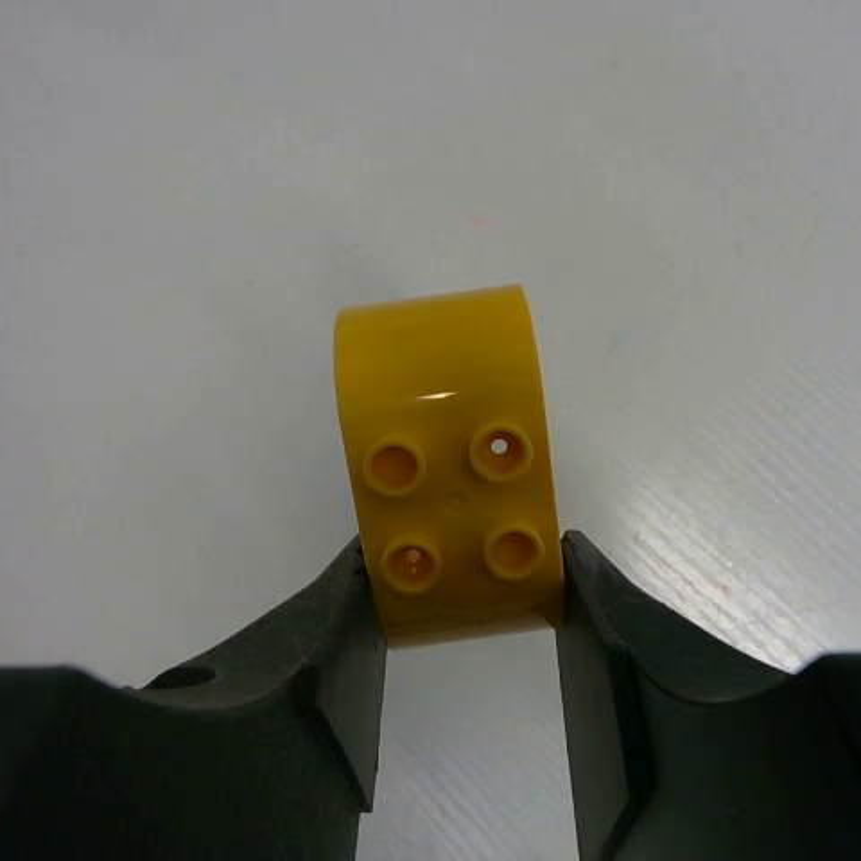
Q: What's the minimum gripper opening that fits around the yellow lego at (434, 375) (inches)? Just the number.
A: 1.3
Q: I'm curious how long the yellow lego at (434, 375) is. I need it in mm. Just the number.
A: 58
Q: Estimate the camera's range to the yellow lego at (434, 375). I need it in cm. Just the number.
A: 11.1
